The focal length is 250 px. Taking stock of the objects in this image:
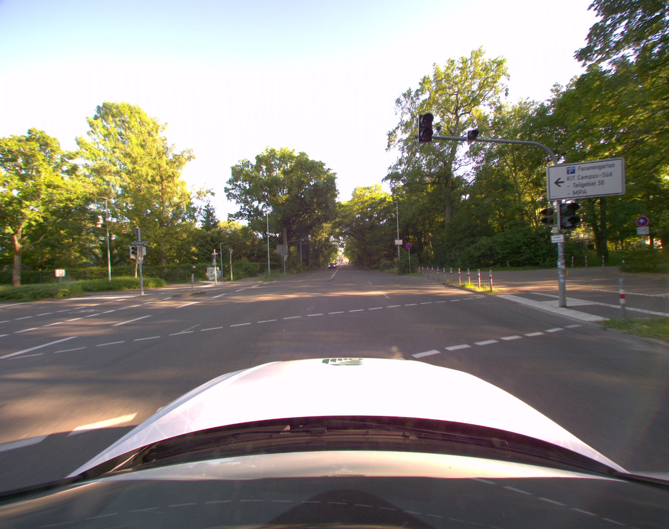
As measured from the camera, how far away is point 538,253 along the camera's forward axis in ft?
73.7

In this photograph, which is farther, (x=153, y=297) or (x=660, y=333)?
(x=153, y=297)

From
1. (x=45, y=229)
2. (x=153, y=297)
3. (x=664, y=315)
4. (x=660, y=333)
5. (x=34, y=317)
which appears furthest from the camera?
(x=45, y=229)

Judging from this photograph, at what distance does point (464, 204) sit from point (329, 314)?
103 feet

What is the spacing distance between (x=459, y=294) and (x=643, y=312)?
5262 millimetres

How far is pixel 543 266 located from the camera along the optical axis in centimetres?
2227

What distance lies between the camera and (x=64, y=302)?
1443 centimetres

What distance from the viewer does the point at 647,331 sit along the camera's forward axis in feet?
15.8

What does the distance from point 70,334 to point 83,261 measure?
125ft

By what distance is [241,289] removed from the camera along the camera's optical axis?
17.7 meters

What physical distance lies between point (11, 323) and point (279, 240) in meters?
35.0

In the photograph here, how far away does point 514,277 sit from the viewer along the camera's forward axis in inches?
670

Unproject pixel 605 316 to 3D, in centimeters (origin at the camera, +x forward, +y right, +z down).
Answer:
(605, 645, 128)

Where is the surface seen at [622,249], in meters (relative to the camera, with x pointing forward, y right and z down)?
(15.82, 17.91, -0.87)

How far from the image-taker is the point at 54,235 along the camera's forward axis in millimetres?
27410

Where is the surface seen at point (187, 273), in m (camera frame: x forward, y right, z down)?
(27.70, -16.81, 1.18)

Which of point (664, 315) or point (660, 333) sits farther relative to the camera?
point (664, 315)

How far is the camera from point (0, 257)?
3527 centimetres

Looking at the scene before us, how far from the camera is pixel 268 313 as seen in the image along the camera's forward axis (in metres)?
8.32

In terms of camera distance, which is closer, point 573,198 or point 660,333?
point 660,333

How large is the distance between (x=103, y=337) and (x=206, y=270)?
24.8m

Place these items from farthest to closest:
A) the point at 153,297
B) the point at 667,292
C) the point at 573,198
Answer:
the point at 153,297, the point at 667,292, the point at 573,198

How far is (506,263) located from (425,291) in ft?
54.9
